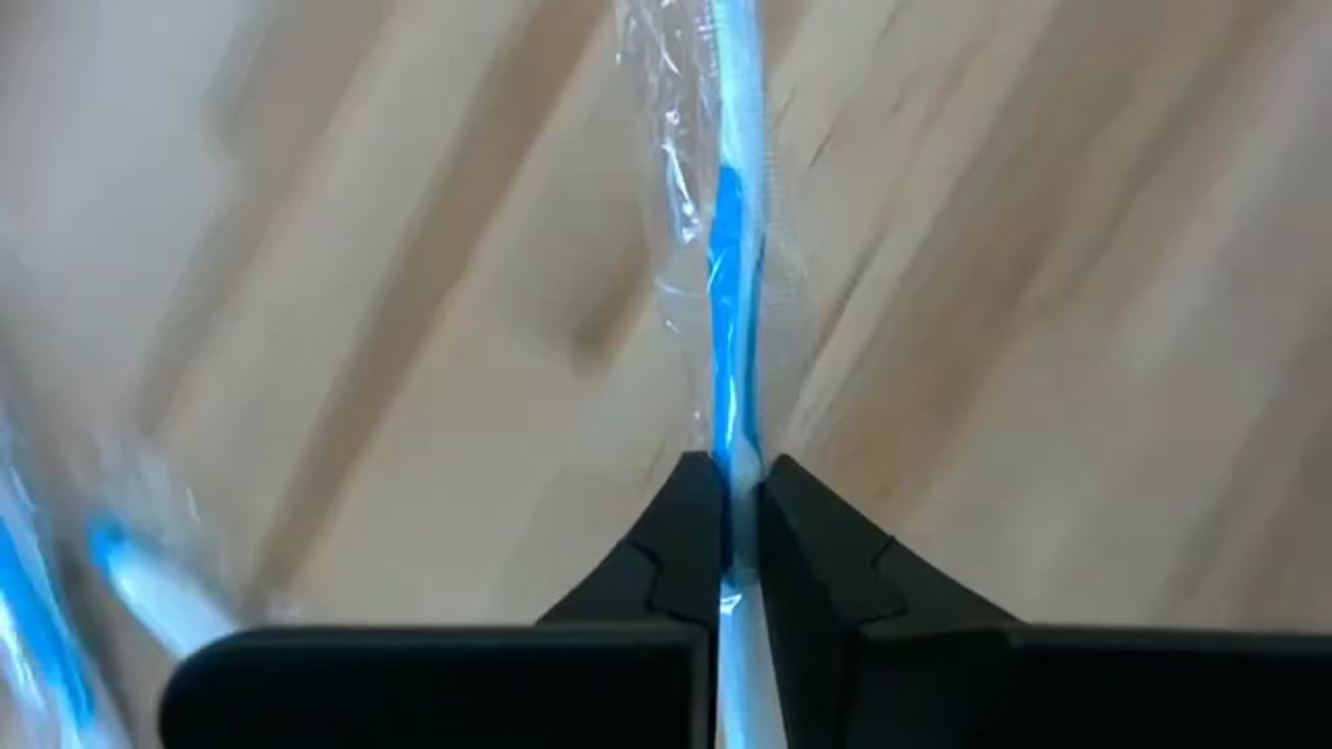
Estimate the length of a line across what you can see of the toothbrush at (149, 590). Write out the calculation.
Real size ~ 1.5 cm
Endpoints: (130, 610), (176, 564)
Apparent size = sqrt((176 - 130)**2 + (610 - 564)**2) = 65 px
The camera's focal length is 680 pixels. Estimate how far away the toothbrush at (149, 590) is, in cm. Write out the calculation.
Depth = focal length * real size / apparent size = 680 * 1.5 / 65 = 15.7 cm
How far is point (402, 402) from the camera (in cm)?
16.5
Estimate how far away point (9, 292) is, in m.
0.154
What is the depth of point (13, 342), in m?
0.155
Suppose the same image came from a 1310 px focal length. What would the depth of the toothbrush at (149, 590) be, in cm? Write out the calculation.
Depth = focal length * real size / apparent size = 1310 * 1.5 / 65 = 30.2 cm
